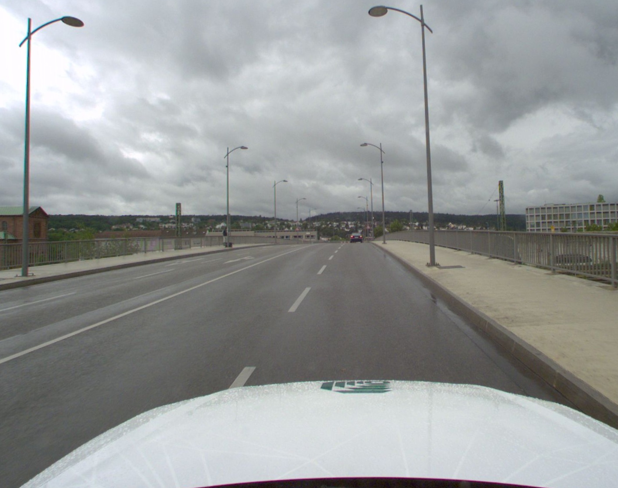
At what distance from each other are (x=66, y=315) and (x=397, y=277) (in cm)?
707

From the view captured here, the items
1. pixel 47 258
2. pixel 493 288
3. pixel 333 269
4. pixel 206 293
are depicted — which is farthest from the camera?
pixel 47 258

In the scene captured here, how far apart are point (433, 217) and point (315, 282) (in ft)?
18.7

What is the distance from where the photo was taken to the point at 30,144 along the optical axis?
49.6ft

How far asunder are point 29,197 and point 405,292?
13.4 m

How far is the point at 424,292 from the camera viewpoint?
25.8ft

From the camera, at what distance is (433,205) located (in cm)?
1348

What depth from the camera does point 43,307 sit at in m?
7.50

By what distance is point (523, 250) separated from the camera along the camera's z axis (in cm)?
1181

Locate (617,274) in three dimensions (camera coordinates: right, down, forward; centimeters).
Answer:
(578, 58, 742)

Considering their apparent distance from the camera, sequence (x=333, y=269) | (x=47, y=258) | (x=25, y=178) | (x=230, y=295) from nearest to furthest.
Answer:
(x=230, y=295), (x=333, y=269), (x=25, y=178), (x=47, y=258)

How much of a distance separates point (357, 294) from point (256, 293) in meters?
1.95

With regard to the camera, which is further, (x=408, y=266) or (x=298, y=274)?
(x=408, y=266)

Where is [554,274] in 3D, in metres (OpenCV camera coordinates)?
(5.05, 0.62, 8.25)

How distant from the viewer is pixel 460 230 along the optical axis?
62.4ft

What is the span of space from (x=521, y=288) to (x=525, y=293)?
0.53 meters

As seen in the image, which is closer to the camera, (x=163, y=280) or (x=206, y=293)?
(x=206, y=293)

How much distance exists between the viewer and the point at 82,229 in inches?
1460

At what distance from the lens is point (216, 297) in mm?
7967

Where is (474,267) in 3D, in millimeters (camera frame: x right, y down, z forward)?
(4307, 614, 10575)

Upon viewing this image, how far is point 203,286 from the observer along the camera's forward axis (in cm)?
975

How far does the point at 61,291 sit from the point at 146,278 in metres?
2.67

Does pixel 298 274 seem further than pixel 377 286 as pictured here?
Yes
